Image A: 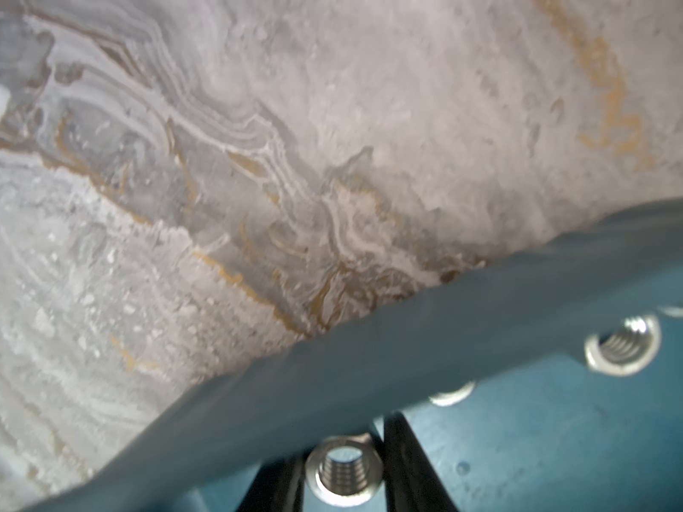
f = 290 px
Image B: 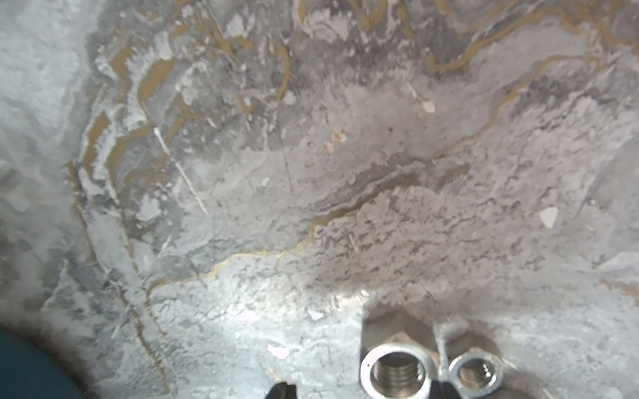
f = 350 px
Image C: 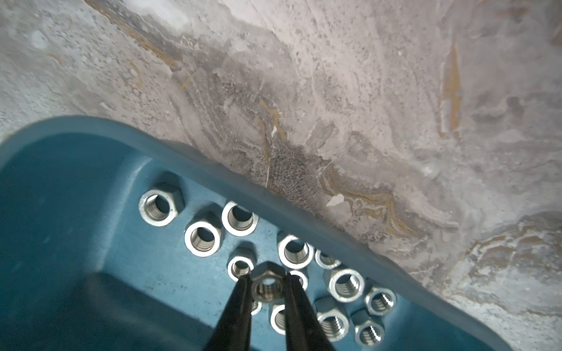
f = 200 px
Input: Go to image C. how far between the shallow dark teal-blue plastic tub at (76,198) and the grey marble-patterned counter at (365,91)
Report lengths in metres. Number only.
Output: 0.172
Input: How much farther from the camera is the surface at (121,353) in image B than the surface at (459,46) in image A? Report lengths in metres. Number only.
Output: 0.035
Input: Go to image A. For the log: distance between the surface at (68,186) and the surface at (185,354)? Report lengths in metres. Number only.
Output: 0.070
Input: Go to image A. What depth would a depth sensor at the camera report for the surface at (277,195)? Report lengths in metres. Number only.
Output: 0.101
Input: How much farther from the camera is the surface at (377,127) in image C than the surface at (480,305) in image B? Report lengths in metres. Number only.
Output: 0.027
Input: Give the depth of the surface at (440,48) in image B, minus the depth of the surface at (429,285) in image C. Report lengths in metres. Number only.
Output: -0.063
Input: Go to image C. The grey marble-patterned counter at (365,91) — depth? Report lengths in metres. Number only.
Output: 0.125
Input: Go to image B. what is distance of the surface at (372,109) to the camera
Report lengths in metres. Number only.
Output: 0.091
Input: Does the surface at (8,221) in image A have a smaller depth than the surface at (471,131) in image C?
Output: Yes
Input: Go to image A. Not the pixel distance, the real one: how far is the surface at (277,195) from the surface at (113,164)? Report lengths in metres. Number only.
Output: 0.058
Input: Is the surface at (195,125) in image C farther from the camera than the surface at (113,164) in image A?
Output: Yes
